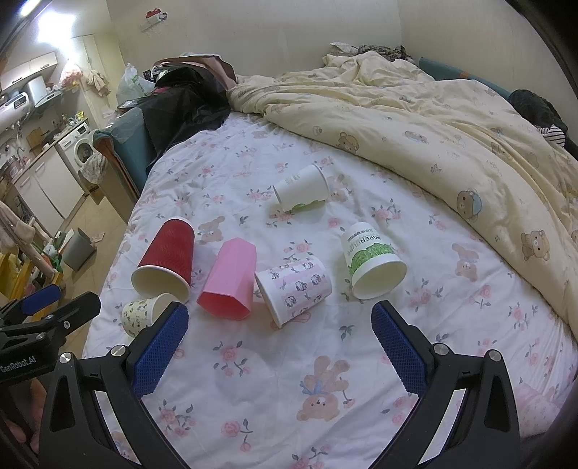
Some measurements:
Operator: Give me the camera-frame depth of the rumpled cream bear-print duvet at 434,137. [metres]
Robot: 0.357 metres
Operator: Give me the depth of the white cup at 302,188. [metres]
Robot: 0.351 metres
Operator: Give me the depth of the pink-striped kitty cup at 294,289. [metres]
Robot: 0.223 metres
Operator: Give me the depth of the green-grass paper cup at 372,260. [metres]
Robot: 0.228 metres
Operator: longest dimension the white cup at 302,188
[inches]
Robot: 3.4 inches
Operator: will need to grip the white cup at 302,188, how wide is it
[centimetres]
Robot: 5.5 centimetres
